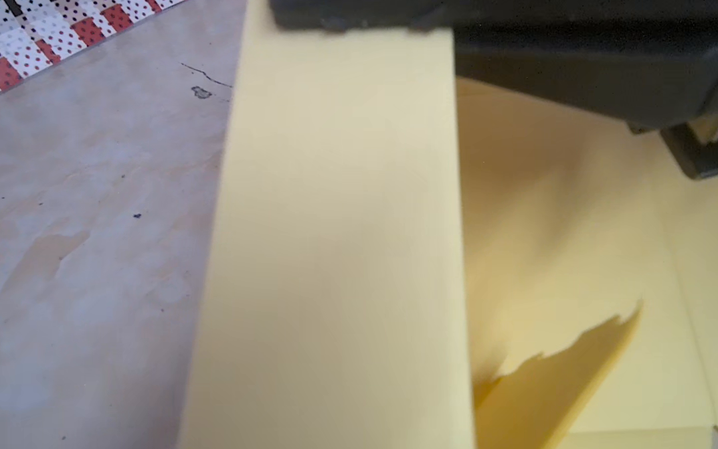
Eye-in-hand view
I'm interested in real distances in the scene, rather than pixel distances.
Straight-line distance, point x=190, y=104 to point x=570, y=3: 308 mm.
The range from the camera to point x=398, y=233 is 67 mm.
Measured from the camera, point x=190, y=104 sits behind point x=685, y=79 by 263 mm.
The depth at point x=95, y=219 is 267 mm.
